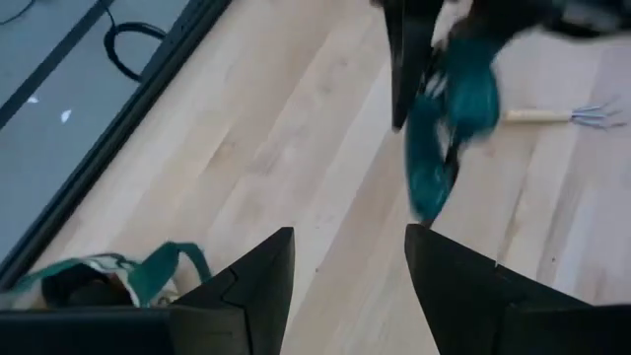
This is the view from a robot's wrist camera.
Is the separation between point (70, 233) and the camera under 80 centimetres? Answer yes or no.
Yes.

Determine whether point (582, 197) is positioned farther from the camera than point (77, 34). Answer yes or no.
No.

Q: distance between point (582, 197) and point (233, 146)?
~46.2 centimetres.

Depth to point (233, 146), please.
~42.2 centimetres.

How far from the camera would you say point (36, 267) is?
~37.2 centimetres.

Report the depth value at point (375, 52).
~46.9 centimetres.

